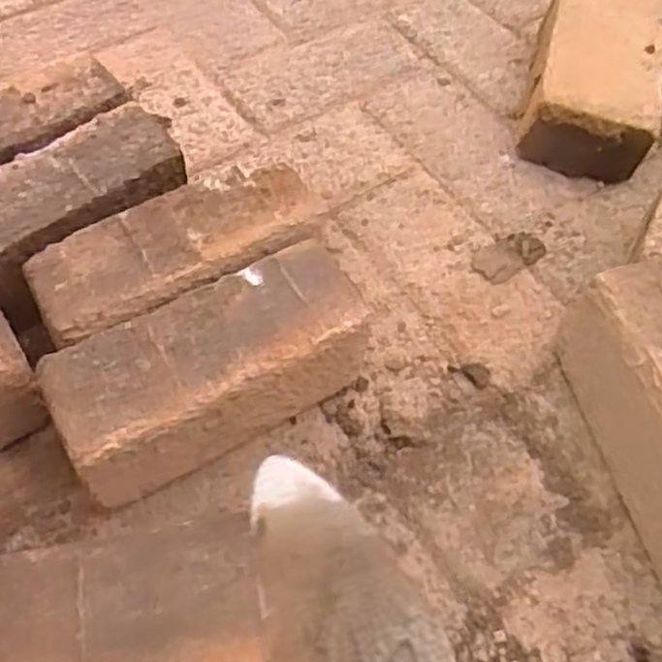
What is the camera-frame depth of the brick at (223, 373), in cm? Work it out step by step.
Edges: (61, 441), (364, 305)
Actual span across the view: about 22.8 cm
Apparent span = sqrt((364 - 61)^2 + (441 - 305)^2) = 332 px
Focal length: about 770 px
Distance from the camera = focal length * actual span / apparent span = 770 * 22.8 / 332 = 52.9 cm
